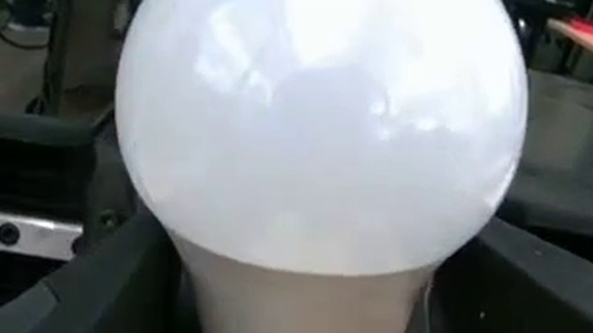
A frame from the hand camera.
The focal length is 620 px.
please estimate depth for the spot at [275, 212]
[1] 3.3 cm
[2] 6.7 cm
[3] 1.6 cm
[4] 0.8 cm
2

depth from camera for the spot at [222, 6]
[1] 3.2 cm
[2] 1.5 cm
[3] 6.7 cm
3

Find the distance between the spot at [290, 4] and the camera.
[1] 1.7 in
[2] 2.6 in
2

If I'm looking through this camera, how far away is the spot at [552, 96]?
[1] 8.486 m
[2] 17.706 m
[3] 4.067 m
3

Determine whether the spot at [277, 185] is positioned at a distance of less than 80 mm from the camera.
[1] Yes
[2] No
1

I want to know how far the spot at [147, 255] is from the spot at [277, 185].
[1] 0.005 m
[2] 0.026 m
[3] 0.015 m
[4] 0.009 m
2

